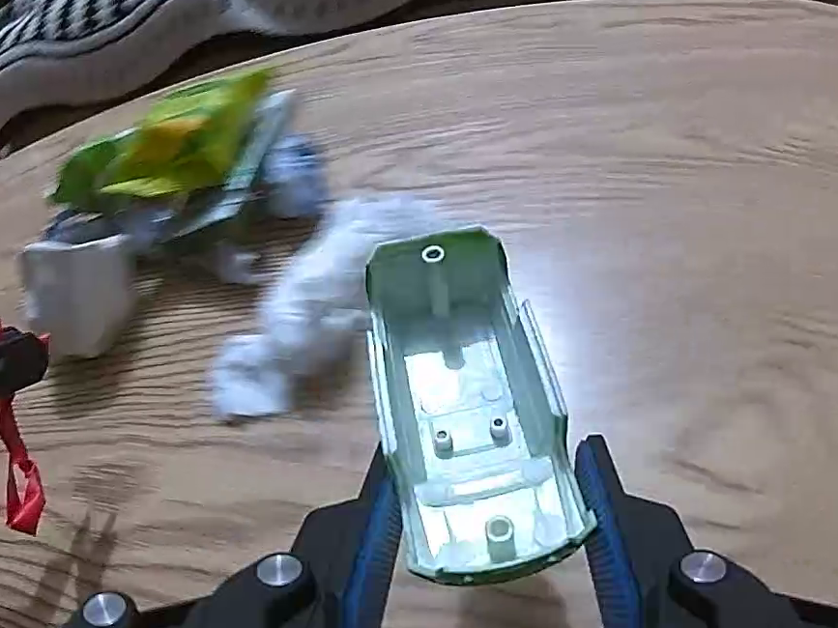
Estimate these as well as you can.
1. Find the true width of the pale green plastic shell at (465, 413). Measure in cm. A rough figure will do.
Best guess: 4 centimetres.
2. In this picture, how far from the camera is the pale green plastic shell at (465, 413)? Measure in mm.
About 117 millimetres.
